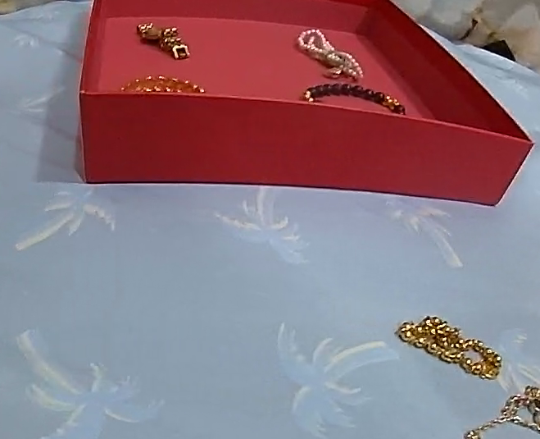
Query: What is the depth value of pixel 422,413? (Unit: inches) Leave out the unit.
Result: 6
Query: distance camera pixel 143,61
(Unit: inches) Leave out the unit.
Result: 13
Query: I'd like the distance from the camera to pixel 67,395. (Unit: inches) Leave out the unit.
Result: 5
